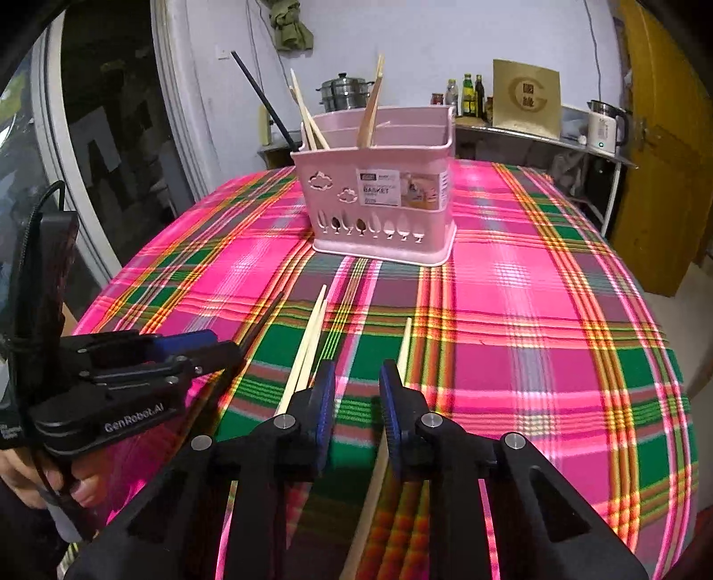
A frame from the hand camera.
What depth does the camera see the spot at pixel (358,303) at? 22.3 centimetres
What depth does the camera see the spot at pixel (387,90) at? 120.9 centimetres
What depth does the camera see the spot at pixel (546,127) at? 73.3 centimetres
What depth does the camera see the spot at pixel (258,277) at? 27.2 centimetres
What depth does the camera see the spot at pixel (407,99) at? 121.0 centimetres
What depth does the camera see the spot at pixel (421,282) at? 22.9 centimetres
